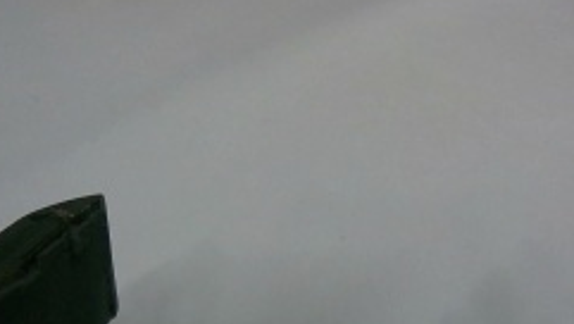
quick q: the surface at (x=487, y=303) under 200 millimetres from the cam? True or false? true
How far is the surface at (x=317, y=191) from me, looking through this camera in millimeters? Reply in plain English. Somewhere near 175 millimetres.
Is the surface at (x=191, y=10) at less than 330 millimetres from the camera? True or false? true
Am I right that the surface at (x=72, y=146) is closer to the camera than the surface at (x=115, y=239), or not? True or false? false
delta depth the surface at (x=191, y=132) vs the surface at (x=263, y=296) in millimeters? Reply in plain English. The gap is 47 millimetres.
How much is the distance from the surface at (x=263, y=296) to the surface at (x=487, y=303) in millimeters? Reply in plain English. Straight line: 65 millimetres.
